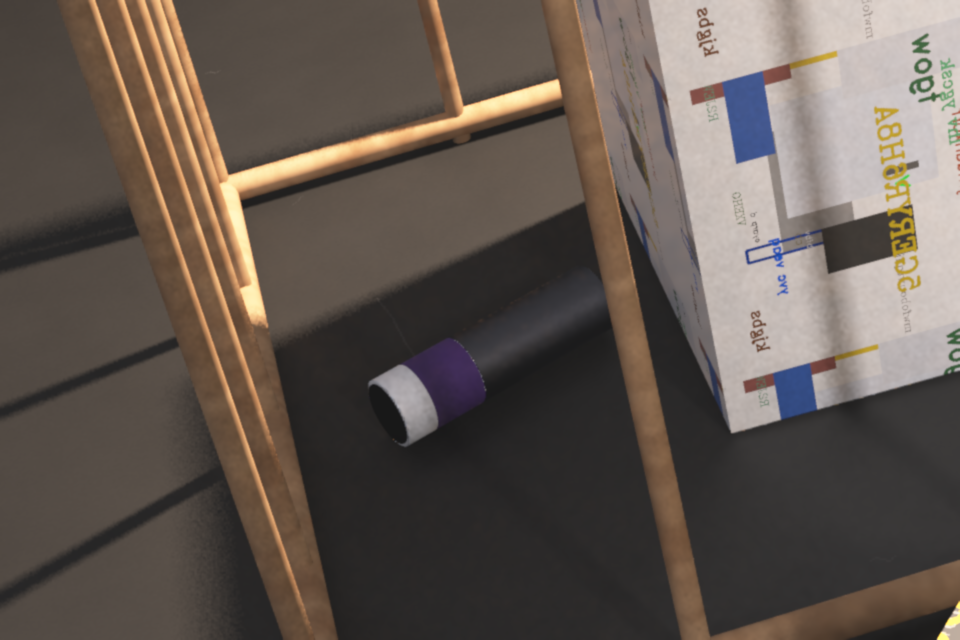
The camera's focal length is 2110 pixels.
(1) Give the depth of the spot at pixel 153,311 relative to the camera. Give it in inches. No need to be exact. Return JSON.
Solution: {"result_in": 18}
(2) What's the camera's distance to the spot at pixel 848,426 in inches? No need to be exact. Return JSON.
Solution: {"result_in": 15}
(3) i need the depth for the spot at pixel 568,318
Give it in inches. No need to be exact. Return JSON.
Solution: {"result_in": 16}
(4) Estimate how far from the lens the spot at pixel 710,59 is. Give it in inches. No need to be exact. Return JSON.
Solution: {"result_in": 14}
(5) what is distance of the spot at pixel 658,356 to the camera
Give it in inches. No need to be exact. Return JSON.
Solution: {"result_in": 16}
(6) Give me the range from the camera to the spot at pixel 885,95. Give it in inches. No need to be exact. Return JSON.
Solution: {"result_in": 14}
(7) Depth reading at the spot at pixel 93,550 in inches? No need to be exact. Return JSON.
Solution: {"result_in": 16}
